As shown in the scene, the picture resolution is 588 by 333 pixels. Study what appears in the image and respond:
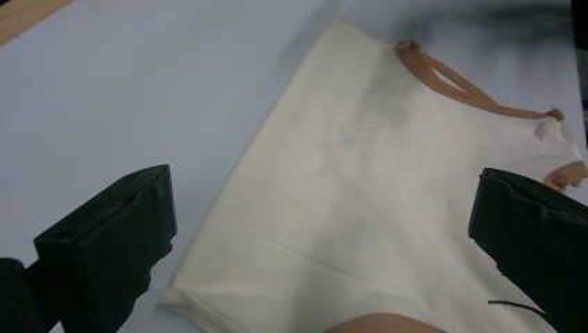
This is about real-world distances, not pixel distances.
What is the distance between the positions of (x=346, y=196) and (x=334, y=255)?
4.2 cm

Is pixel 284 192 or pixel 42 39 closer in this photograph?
pixel 284 192

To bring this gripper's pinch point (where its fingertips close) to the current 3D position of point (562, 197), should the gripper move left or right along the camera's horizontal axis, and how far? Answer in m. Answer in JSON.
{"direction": "right", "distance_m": 0.052}

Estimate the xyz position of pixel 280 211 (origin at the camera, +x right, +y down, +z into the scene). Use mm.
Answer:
(-8, 30, 195)

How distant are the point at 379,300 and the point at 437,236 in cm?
5.8

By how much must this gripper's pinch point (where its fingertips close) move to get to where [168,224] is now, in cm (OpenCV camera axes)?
(-4.5, 0.9, -2.9)

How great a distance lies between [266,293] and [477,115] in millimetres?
218

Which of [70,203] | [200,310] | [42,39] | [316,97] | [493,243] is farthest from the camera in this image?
[42,39]

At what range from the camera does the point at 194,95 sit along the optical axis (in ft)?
0.814

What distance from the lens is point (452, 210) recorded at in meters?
0.201

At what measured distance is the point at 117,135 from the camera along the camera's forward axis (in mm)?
224

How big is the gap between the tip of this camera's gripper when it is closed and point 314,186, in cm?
9.4

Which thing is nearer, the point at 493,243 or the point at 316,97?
the point at 493,243

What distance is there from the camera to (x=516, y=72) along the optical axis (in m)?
0.283

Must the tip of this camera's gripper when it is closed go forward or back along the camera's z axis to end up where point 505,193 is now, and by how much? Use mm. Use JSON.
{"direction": "back", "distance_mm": 38}

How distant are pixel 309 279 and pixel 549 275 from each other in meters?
0.126

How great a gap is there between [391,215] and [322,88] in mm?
122

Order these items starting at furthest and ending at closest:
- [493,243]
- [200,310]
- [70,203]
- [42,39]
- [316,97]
[42,39]
[316,97]
[70,203]
[200,310]
[493,243]

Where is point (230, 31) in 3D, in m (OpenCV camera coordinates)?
(-0.061, -0.133, 0.296)

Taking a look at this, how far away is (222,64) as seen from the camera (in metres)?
0.269

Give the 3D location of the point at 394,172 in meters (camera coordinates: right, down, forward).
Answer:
(0.073, 0.005, 0.215)

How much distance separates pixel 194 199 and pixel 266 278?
2.77 inches

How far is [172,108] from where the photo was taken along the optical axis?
239mm

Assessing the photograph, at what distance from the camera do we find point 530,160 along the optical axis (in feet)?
0.732

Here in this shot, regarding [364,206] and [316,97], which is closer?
[364,206]

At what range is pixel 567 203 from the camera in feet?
0.220

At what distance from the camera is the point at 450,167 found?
21.9cm
